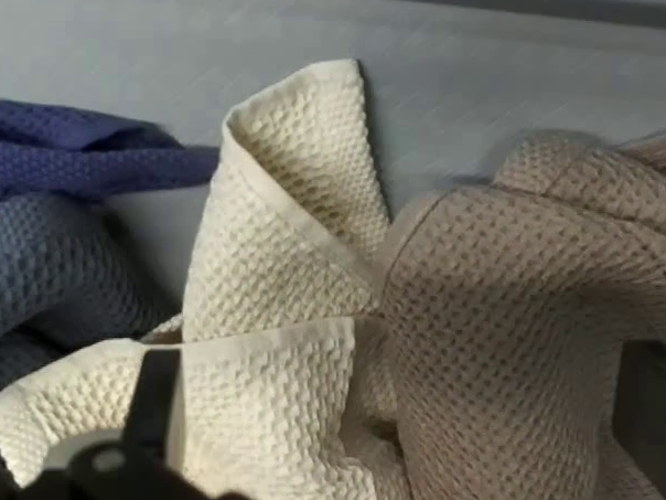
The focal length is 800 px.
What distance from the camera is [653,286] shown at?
0.25m

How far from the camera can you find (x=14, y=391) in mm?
269

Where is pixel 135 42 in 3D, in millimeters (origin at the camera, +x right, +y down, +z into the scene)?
(-66, -69, 265)

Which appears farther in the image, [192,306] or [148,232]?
[148,232]

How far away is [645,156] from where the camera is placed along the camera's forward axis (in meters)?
0.28

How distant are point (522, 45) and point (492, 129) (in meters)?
0.03

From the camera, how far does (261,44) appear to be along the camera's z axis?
0.871 feet

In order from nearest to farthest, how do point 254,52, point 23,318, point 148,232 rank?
point 23,318, point 254,52, point 148,232

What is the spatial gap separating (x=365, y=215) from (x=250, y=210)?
0.05m

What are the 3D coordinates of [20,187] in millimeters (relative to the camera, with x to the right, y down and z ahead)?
(-102, -21, 255)

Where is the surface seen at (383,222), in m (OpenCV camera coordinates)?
(0.017, -0.010, 0.289)

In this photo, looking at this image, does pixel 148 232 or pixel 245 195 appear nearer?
pixel 245 195

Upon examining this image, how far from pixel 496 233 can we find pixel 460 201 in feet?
0.05

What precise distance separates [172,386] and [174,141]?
0.16 metres

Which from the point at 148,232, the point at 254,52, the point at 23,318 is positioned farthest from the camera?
the point at 148,232

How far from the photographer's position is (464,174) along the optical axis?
0.941 ft

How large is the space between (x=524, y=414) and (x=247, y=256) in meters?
0.10

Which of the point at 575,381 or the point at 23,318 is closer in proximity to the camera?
the point at 23,318

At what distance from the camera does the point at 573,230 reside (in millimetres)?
242

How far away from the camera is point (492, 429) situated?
0.847 ft

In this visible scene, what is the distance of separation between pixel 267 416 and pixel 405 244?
7.1cm

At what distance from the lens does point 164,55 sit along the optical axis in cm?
26.7

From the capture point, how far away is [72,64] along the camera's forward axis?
0.879ft
